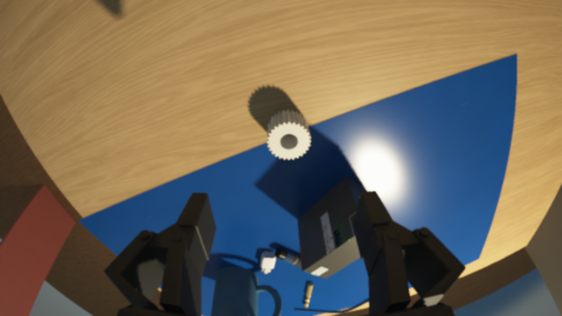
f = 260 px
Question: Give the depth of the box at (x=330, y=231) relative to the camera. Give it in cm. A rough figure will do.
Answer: About 23 centimeters.

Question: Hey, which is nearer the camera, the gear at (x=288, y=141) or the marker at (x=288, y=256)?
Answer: It's the gear.

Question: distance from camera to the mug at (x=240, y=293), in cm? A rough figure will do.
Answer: About 31 centimeters.

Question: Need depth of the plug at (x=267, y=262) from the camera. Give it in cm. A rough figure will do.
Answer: Looks like 32 centimeters.

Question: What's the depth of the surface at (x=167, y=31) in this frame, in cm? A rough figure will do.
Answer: The surface at (x=167, y=31) sits about 17 centimeters away.

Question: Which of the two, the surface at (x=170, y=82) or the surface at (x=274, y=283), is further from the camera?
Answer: The surface at (x=274, y=283) is farther.

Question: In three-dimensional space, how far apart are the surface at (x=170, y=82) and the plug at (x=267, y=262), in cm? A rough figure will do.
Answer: They're about 24 centimeters apart.

